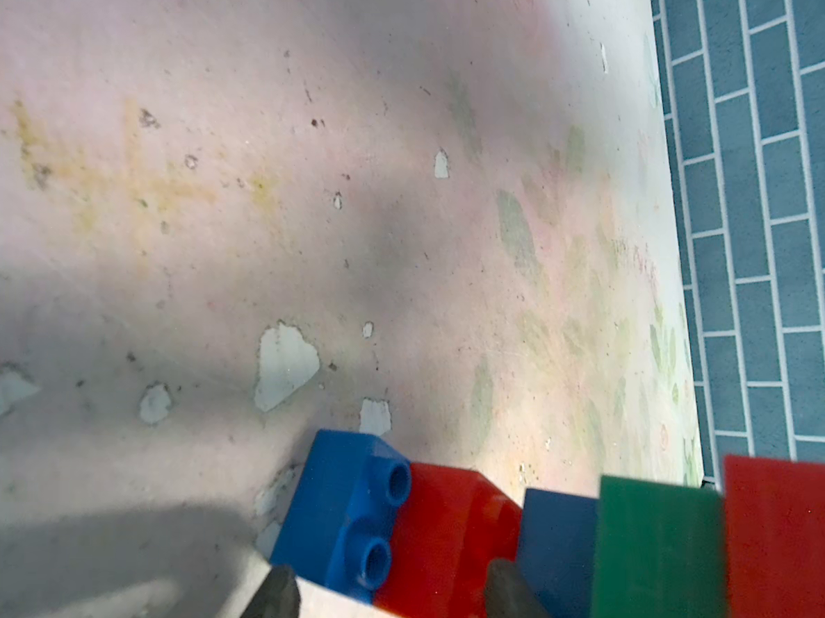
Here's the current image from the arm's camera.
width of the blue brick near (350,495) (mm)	24
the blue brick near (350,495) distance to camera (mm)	101
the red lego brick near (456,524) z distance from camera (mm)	101
